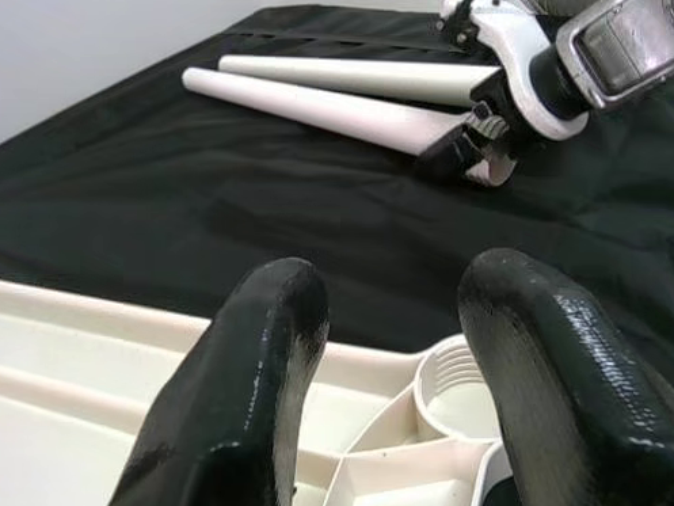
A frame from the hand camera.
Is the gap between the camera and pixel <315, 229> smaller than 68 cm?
Yes
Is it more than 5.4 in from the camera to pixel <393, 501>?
Yes
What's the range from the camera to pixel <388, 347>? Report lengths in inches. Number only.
12.1
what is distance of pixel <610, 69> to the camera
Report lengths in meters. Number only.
0.312
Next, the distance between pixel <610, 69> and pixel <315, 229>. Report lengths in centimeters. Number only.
21.7
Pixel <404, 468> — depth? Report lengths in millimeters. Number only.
230
